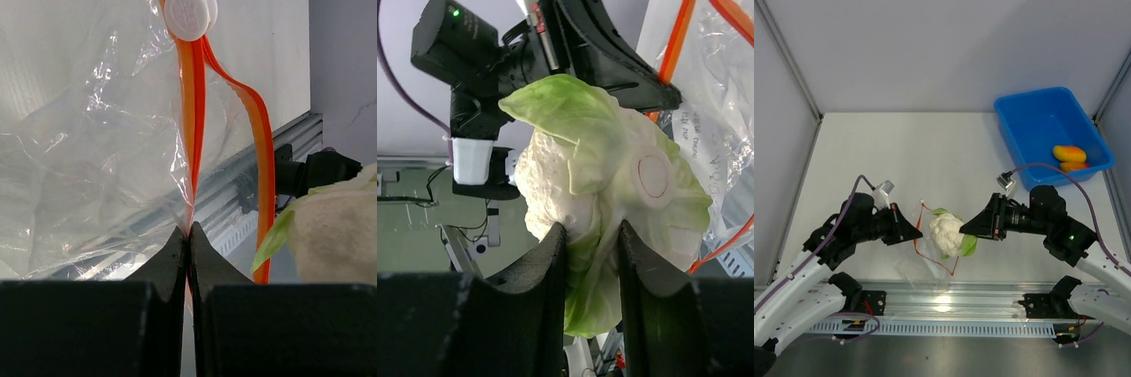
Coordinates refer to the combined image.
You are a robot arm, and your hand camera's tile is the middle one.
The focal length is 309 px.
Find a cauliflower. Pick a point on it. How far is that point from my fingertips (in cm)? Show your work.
Where the fingertips would meet: pixel (594, 225), depth ~ 14.9 cm
Cauliflower: pixel (605, 208), depth ~ 13.6 cm
Ahead = object depth - fingertip depth = 13.6 - 14.9 = -1.3 cm
Right of the fingertips ~ 0.5 cm
Down from the fingertips ~ -0.9 cm
Distance = sqrt(ahead**2 + right**2 + down**2) = sqrt((-1.3)**2 + 0.5**2 + (-0.9)**2) = 1.7 cm
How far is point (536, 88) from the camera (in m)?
0.145
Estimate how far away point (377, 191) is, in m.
0.697
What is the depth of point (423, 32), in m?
0.257
